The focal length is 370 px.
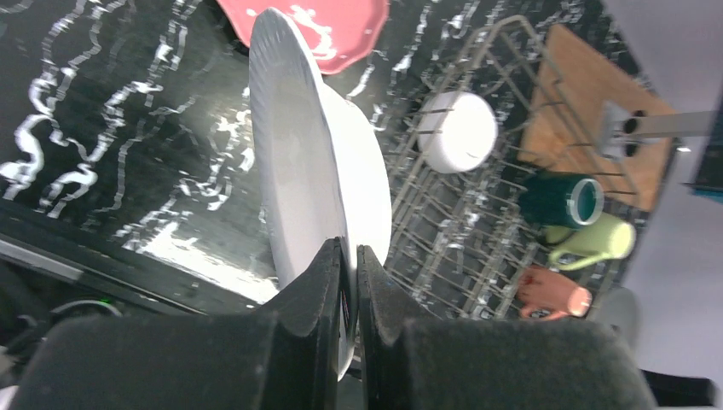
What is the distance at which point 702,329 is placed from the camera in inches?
26.96

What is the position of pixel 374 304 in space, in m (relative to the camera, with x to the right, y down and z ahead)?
(0.005, 0.022, 0.085)

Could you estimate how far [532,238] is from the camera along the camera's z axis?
2.082 ft

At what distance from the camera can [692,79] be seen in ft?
2.312

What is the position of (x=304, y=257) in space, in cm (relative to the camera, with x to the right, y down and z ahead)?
(-2.6, 2.5, 18.8)

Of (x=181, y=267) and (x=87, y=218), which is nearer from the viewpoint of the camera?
(x=87, y=218)

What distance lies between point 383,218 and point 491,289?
50.9 cm

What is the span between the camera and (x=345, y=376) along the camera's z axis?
0.503 metres

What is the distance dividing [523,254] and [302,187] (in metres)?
0.553

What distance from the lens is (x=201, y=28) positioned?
0.360 m

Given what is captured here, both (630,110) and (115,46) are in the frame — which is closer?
(115,46)

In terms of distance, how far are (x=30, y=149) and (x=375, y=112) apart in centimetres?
34.7

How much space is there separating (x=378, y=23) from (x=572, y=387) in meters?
0.454

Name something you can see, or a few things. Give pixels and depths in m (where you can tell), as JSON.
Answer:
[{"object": "pink dotted plate", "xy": [341, 30], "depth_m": 0.416}, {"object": "green mug", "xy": [597, 241], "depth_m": 0.570}, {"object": "dish rack", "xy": [477, 222], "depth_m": 0.570}, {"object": "salmon mug", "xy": [554, 293], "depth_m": 0.572}, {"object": "teal mug", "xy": [563, 198], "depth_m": 0.530}, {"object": "cream plate", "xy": [298, 162]}]

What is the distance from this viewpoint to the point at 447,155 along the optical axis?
0.458 meters

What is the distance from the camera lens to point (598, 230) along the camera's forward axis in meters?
0.572

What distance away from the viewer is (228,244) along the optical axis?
0.402 metres

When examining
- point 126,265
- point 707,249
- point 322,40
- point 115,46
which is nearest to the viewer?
point 115,46
